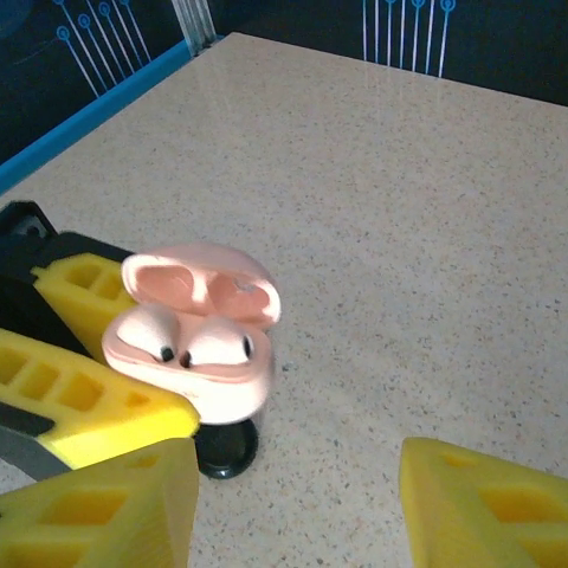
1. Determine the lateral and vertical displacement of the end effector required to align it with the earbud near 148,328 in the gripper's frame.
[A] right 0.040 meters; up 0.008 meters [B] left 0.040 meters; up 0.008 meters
B
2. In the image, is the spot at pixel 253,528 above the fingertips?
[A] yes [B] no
B
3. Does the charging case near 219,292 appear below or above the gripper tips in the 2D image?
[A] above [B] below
A
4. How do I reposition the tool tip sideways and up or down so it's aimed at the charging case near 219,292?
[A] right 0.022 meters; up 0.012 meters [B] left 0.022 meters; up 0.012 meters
B
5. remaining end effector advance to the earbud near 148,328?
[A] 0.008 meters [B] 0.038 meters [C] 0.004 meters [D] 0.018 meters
B
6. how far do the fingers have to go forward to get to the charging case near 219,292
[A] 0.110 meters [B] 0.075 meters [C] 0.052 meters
C
